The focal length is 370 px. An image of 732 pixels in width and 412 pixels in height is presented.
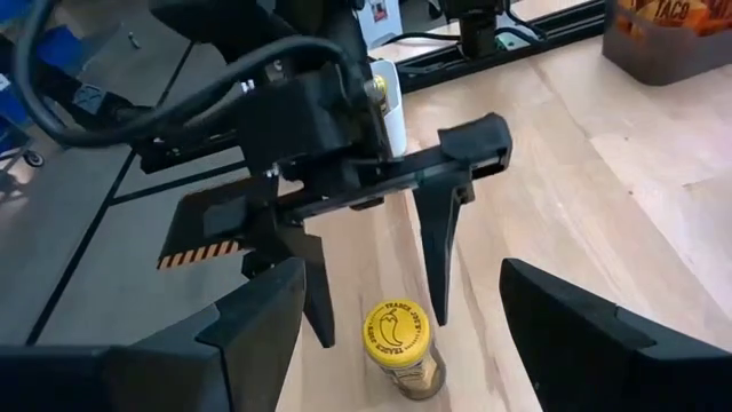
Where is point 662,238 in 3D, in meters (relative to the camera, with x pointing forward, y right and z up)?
(0.353, 0.285, -0.030)

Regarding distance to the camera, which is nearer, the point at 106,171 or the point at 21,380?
the point at 21,380

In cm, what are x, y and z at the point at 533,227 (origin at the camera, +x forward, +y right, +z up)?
(40.1, 18.1, -2.1)

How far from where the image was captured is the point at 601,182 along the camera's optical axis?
411 mm

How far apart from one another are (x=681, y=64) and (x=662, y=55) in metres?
0.026

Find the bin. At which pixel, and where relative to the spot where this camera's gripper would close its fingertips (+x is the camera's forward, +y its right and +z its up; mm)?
(669, 36), offset (323, 346, 220)

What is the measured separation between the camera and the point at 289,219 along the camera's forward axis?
227 millimetres

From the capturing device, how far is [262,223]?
8.48 inches

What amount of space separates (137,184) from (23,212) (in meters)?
0.871

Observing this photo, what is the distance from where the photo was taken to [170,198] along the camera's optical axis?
6.667ft

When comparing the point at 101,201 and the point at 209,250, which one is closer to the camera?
the point at 209,250

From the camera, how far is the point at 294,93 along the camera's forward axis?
0.493 feet

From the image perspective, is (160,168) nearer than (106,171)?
Yes

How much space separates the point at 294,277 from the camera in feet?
0.297

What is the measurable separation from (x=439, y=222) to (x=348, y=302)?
241mm

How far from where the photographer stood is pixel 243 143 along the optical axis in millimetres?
163

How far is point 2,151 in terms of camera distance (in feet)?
8.995

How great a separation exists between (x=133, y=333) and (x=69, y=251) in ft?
2.771
